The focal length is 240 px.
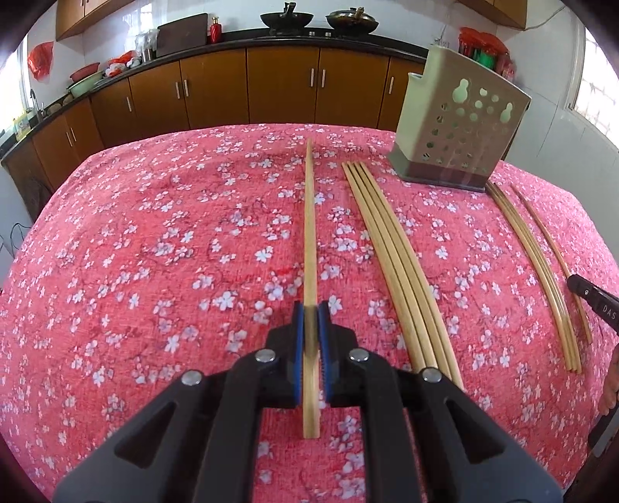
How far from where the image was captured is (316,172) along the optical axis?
0.215 metres

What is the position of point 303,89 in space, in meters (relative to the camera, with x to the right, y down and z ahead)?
(-0.026, -0.882, 1.066)

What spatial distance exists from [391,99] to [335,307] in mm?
1410

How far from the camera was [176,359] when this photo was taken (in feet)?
0.342

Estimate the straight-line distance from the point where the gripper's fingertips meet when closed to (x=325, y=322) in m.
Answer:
0.033

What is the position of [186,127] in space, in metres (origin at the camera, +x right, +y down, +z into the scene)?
(-0.742, -0.763, 1.166)

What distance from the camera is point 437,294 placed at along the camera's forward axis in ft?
0.459

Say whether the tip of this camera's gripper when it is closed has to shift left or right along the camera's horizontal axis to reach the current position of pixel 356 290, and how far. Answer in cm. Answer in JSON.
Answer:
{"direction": "right", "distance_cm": 2.9}

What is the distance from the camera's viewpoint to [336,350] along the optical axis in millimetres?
81

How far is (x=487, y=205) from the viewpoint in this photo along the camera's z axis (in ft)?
0.703

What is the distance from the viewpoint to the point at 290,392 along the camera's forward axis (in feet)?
0.210

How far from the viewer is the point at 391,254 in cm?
15.4

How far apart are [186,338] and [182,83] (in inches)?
56.53

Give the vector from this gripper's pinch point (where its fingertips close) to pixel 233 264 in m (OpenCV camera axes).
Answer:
(-0.047, -0.027, 0.015)

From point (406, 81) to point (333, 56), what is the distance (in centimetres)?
43.8

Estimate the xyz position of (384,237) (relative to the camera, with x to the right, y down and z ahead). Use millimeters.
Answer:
(54, -11, 163)

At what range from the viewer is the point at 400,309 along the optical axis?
0.425 feet

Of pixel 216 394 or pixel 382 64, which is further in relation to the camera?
pixel 382 64

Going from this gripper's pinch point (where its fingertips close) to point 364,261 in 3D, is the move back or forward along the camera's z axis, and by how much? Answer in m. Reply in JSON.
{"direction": "forward", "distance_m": 0.023}

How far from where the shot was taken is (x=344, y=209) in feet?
0.605

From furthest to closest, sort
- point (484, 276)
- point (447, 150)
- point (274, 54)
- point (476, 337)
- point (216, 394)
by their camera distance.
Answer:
1. point (274, 54)
2. point (447, 150)
3. point (484, 276)
4. point (476, 337)
5. point (216, 394)

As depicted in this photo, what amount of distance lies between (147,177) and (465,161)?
1.129 ft

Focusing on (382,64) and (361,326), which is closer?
(361,326)

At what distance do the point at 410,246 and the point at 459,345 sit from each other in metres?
0.077

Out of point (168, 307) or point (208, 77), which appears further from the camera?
point (208, 77)

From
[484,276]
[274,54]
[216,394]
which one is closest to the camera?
[216,394]

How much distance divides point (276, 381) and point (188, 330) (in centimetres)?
7.3
